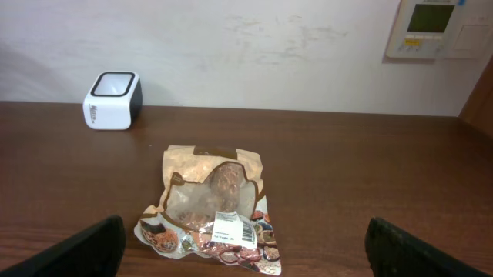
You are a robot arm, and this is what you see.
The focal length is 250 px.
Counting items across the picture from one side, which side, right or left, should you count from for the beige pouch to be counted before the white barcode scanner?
right
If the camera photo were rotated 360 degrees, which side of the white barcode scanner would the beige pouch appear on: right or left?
right
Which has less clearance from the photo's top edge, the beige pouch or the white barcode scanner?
the white barcode scanner
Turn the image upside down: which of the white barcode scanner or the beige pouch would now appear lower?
the white barcode scanner
